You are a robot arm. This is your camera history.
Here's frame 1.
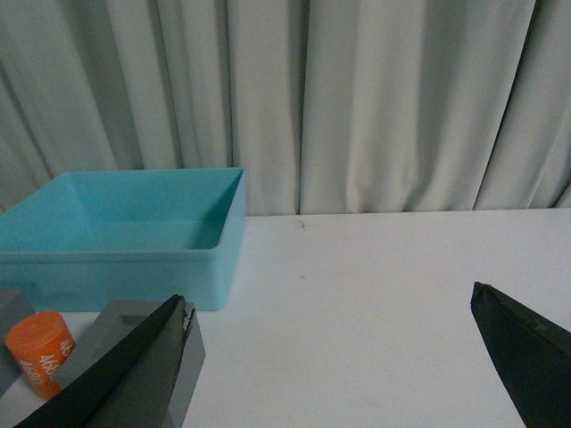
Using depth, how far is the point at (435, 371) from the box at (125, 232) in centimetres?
52 centimeters
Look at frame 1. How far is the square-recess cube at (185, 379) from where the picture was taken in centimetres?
34 centimeters
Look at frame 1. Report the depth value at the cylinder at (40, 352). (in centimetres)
32 centimeters
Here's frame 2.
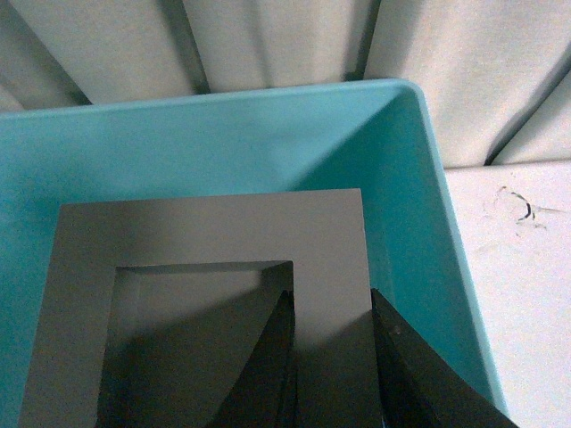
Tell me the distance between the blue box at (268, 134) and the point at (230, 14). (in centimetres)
6 centimeters
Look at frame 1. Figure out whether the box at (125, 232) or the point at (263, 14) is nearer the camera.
The point at (263, 14)
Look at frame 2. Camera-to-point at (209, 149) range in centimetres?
20 centimeters
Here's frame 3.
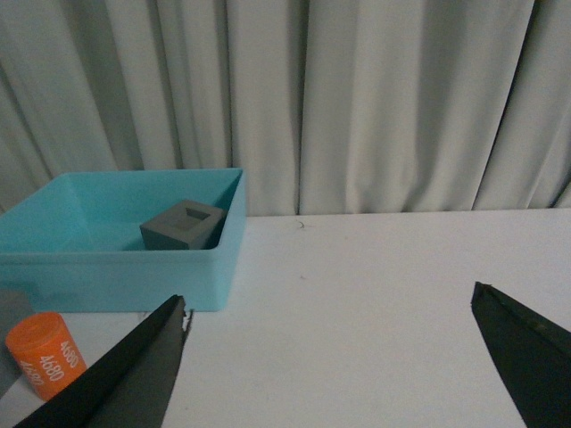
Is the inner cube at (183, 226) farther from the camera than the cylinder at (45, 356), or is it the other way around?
The inner cube
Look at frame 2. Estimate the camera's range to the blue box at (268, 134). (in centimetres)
19 centimeters
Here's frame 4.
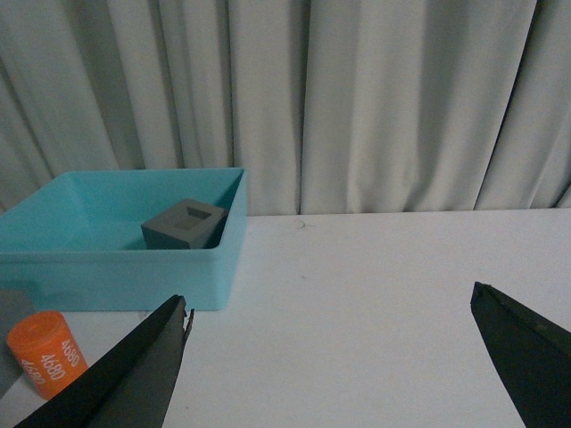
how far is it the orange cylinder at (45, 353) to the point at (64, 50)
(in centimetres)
41 centimeters
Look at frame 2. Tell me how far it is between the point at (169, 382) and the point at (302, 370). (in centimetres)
4 centimeters
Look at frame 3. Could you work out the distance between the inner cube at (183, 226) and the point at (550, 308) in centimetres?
49 centimeters
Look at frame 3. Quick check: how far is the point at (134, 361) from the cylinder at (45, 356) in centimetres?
33 centimeters
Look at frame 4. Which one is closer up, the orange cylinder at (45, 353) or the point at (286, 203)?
The orange cylinder at (45, 353)
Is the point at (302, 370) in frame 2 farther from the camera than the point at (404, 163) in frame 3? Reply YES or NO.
NO
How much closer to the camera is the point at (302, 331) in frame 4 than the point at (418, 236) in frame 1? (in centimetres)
16 centimeters
